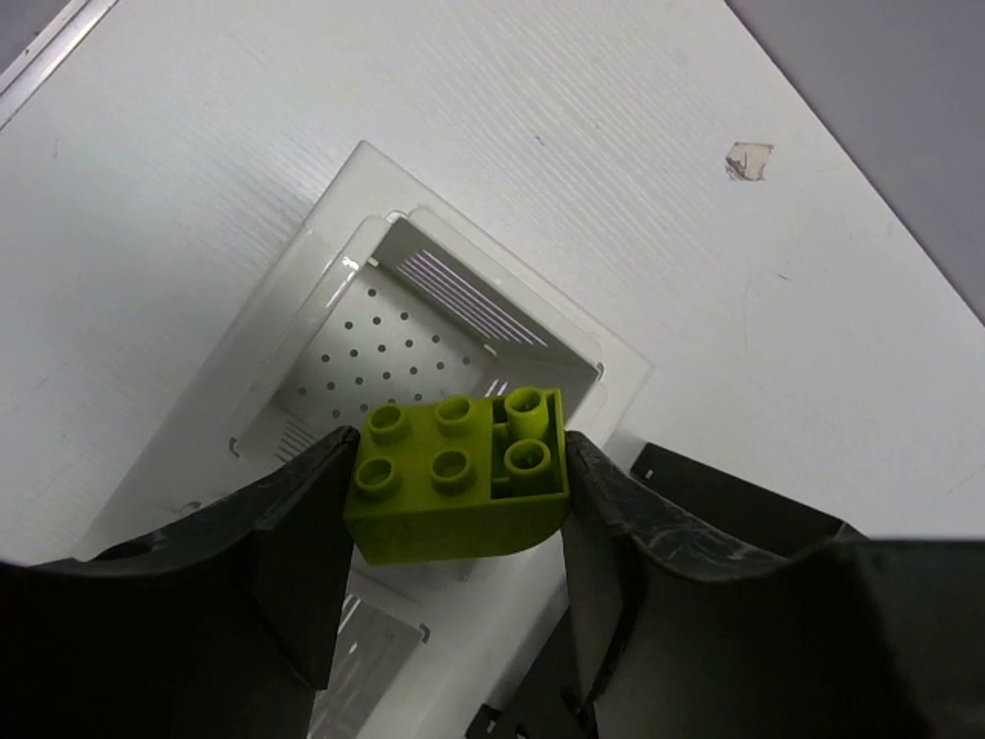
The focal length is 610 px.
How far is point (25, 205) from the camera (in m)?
0.25
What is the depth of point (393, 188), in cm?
15.9
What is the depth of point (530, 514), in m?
0.12
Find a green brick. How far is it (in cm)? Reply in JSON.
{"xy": [459, 478], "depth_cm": 12.3}
